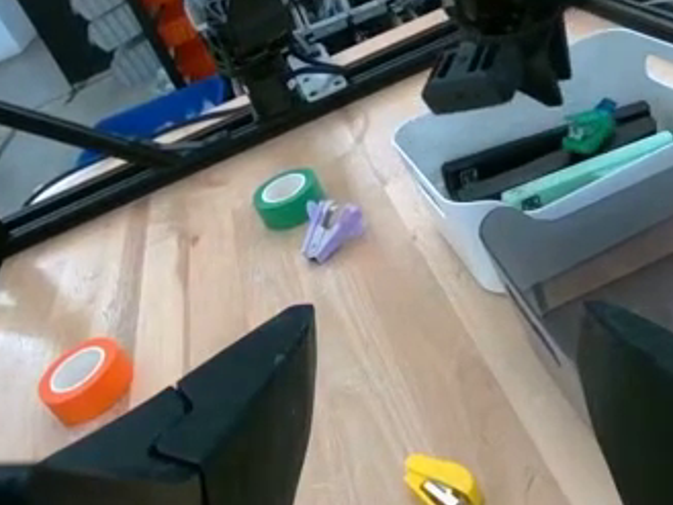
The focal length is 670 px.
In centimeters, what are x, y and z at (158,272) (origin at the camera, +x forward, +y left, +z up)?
(61.8, 16.0, -1.8)

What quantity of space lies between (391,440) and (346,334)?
0.098m

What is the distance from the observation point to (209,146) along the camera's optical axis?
0.756 meters

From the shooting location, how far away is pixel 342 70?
77.2 cm

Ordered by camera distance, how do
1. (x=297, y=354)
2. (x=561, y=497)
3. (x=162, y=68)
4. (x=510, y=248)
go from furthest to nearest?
(x=162, y=68)
(x=510, y=248)
(x=561, y=497)
(x=297, y=354)

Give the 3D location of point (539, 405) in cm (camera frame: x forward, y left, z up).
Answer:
(34.4, -10.6, -8.0)

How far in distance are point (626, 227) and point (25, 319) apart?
533 millimetres

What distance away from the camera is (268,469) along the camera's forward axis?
3.15 inches

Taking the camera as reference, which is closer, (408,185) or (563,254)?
(563,254)

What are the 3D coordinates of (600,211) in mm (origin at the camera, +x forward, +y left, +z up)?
(373, -153, 24)

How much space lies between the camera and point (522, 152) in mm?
468

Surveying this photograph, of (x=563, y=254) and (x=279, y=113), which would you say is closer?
(x=563, y=254)

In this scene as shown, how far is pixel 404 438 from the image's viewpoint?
0.363 metres

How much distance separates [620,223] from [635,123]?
0.093m

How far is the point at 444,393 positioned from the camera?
377 mm

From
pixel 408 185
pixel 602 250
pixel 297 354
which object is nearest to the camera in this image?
pixel 297 354

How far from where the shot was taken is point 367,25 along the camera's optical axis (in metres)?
2.299

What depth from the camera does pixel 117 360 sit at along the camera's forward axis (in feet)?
1.625

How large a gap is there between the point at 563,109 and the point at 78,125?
501 millimetres

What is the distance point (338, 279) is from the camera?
502 millimetres

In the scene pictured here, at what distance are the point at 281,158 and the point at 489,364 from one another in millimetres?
398

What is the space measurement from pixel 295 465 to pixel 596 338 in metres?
0.047

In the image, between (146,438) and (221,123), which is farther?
(221,123)
